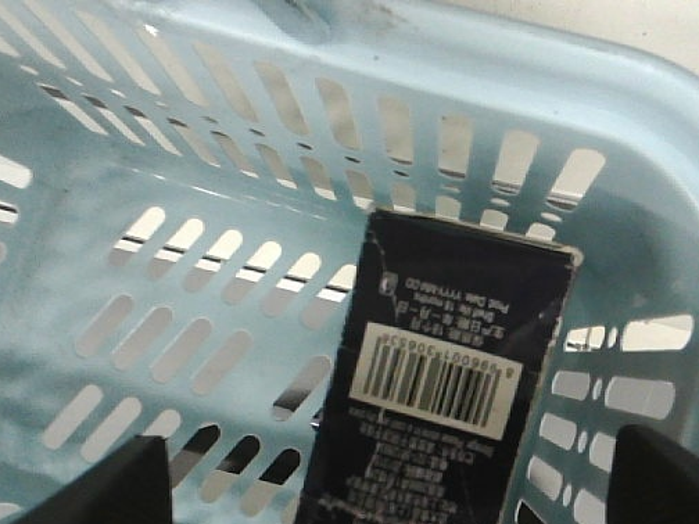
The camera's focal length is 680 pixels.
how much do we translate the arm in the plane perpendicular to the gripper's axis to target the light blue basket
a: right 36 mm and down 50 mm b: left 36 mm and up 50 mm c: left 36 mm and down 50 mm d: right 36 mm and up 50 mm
b
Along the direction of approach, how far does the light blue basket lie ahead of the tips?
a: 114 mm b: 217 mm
a
